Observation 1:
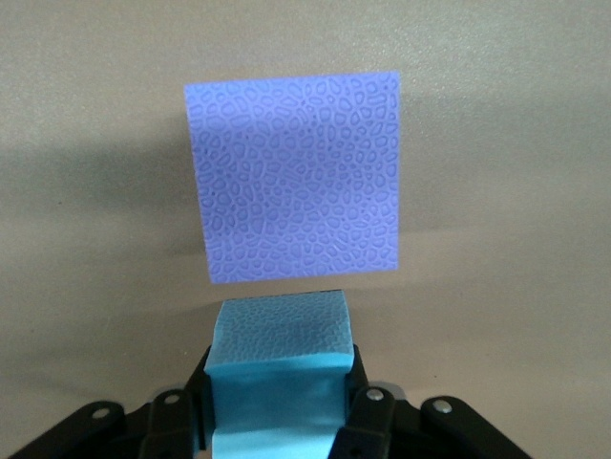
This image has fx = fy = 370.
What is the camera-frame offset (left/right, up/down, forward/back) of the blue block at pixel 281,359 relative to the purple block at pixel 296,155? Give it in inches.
0.2 to the left, 2.6 down, 0.9 forward

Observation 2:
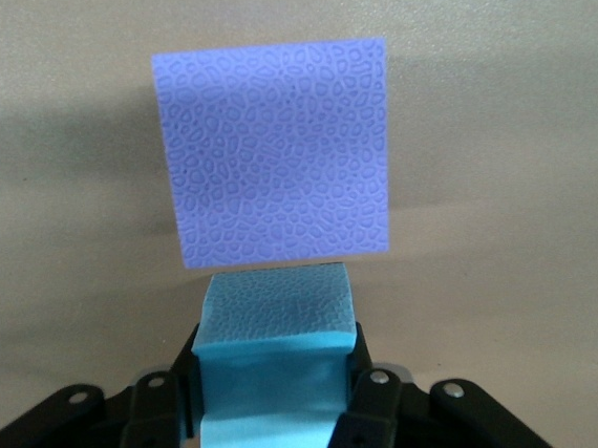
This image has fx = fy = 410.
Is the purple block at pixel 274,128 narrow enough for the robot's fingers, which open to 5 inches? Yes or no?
Yes.

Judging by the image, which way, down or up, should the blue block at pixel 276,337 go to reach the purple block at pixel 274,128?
up

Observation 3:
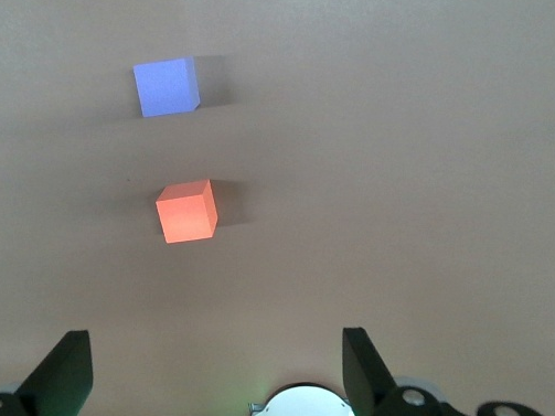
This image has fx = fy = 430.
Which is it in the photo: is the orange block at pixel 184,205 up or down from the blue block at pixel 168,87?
down

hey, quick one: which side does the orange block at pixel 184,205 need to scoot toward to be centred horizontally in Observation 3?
right

